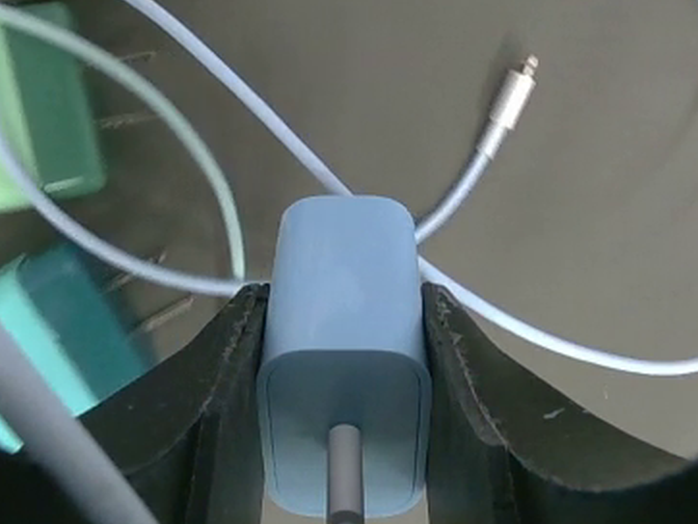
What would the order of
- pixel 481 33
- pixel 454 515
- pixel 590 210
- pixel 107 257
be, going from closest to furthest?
pixel 454 515 < pixel 107 257 < pixel 481 33 < pixel 590 210

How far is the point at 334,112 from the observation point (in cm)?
19.4

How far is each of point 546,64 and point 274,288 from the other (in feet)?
0.385

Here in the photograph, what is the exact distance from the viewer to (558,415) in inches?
3.37

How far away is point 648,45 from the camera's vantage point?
213 millimetres

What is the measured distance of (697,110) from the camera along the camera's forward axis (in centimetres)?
22.3

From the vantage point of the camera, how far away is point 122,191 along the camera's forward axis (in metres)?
0.185

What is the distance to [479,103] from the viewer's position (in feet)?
0.670

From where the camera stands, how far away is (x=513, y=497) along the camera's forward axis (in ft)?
0.215

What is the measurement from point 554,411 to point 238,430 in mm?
45

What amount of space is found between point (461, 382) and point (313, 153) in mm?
106

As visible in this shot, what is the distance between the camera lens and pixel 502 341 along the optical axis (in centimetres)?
22.3

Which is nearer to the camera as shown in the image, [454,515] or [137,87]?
[454,515]

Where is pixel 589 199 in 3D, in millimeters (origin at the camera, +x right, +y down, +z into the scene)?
(70, -18, 220)

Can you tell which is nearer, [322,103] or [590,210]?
[322,103]

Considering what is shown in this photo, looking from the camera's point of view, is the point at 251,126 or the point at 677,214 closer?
the point at 251,126

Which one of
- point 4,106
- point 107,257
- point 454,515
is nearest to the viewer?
point 454,515

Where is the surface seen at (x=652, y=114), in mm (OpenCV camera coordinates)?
(89, -43, 219)

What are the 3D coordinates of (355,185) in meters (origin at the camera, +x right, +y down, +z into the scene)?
(0.002, -0.020, 0.201)

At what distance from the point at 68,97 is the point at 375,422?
0.305 ft

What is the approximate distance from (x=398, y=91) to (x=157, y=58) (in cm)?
6.3

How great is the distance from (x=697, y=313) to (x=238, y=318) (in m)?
0.172

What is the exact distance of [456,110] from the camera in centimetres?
20.3
